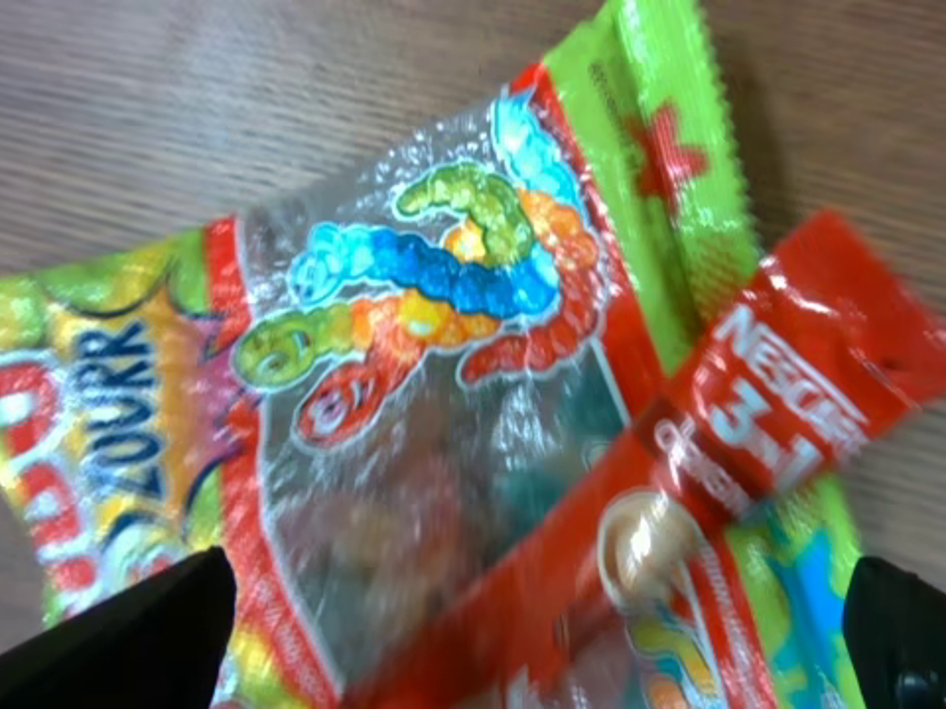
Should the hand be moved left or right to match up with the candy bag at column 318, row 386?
left
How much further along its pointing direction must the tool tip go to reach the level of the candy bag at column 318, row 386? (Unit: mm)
30
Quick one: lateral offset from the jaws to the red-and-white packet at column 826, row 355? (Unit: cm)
right: 4.2
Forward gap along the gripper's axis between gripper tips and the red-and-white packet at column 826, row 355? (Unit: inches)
0.5
